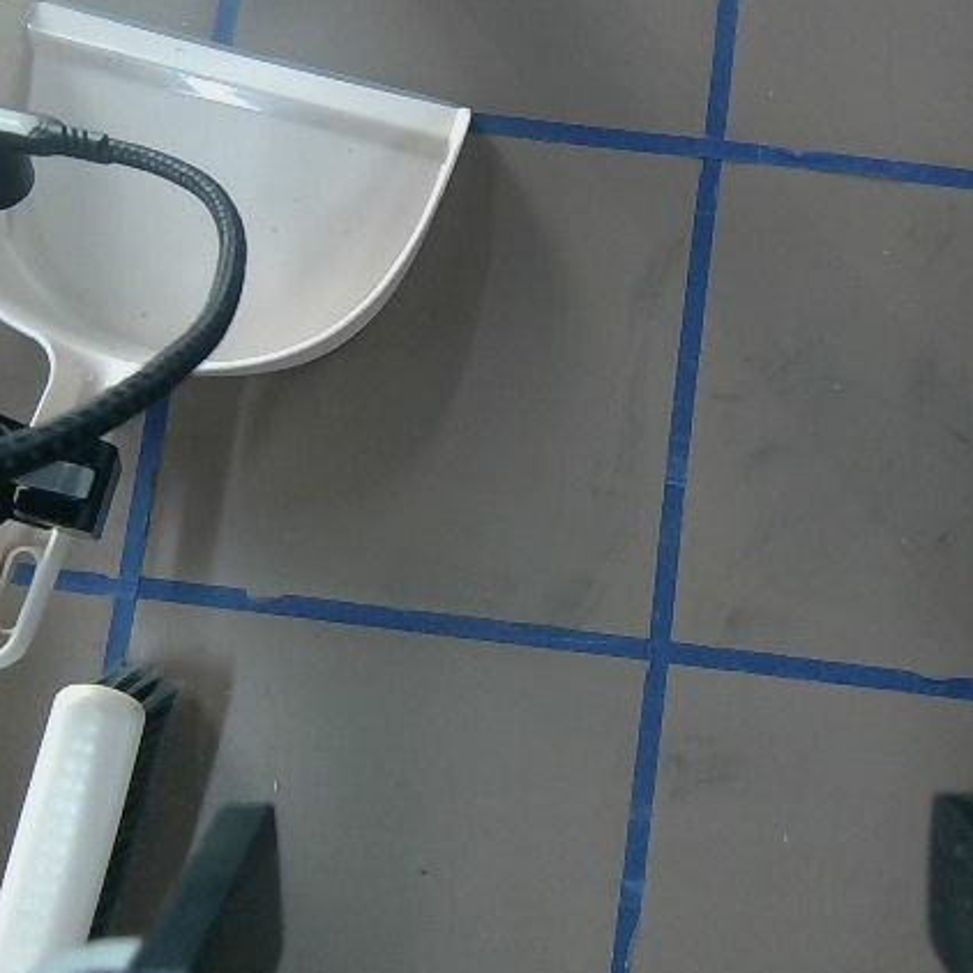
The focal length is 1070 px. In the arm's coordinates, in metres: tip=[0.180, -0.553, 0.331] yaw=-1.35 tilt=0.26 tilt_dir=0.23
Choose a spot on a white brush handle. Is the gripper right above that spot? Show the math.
White brush handle: pixel (91, 741)
Where the gripper would land: (552, 687)
Offset right in the picture ~ -0.187 m
Offset up in the picture ~ -0.015 m
Picture right, in the arm's axes = (cos(yaw), sin(yaw)) = (cos(-1.35), sin(-1.35)) = (0.219, -0.976)
Picture up, in the arm's axes = (-sin(yaw), cos(yaw)) = (0.976, 0.219)
Move = offset right * picture right + offset up * picture up = -0.187 * (0.219, -0.976) + (-0.015) * (0.976, 0.219) = (-0.056, 0.179) m
Target = tip + move = (0.180, -0.553) + (-0.056, 0.179) = (0.124, -0.374) m
Length of the move = sqrt((-0.056)**2 + 0.179**2) = 0.188 m
Lined up (within 0.02 m)? 0.188 >= 0.02, so no
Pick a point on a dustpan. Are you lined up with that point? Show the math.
Dustpan: pixel (333, 164)
Where the gripper would land: (552, 687)
Offset right in the picture ~ -0.100 m
Offset up in the picture ~ 0.243 m
Picture right, in the arm's axes = (cos(yaw), sin(yaw)) = (cos(-1.35), sin(-1.35)) = (0.219, -0.976)
Picture up, in the arm's axes = (-sin(yaw), cos(yaw)) = (0.976, 0.219)
Move = offset right * picture right + offset up * picture up = -0.100 * (0.219, -0.976) + 0.243 * (0.976, 0.219) = (0.215, 0.151) m
Target = tip + move = (0.180, -0.553) + (0.215, 0.151) = (0.395, -0.402) m
Length of the move = sqrt(0.215**2 + 0.151**2) = 0.263 m
Lined up (within 0.02 m)? 0.263 >= 0.02, so no
